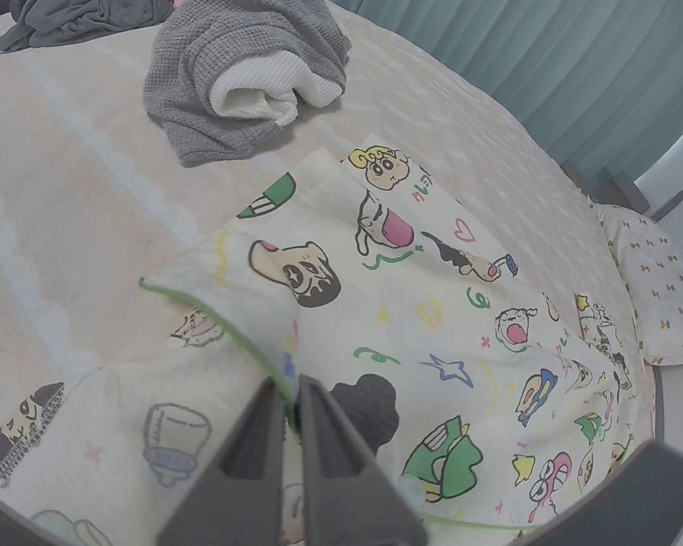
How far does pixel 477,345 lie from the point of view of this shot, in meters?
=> 0.154
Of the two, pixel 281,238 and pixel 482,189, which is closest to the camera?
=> pixel 281,238
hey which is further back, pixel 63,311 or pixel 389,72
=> pixel 389,72
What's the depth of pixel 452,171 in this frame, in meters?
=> 0.268
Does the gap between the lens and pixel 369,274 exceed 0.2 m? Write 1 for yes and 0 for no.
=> 0
